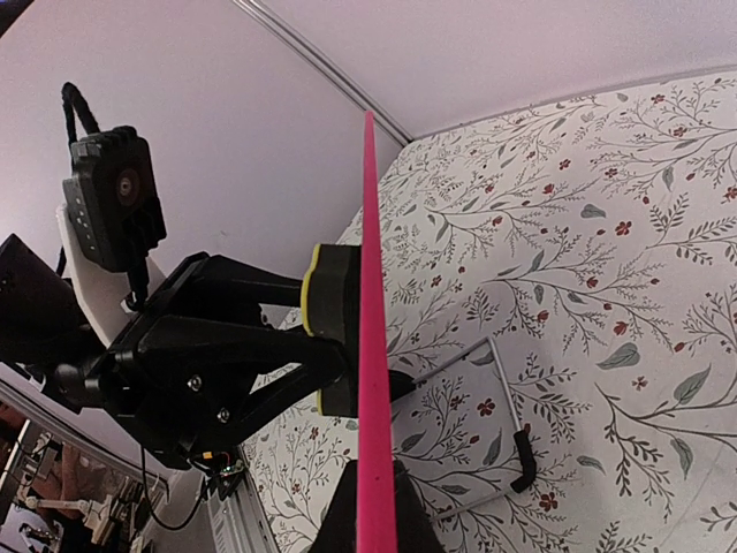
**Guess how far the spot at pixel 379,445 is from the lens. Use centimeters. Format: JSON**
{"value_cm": 6.9}

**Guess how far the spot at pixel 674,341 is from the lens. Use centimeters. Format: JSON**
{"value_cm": 21.3}

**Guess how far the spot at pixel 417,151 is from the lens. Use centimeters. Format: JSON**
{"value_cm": 79.7}

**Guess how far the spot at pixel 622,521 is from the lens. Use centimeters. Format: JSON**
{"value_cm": 17.1}

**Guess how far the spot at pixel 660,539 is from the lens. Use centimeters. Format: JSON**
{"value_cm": 14.6}

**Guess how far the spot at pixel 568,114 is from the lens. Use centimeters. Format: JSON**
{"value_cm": 46.0}

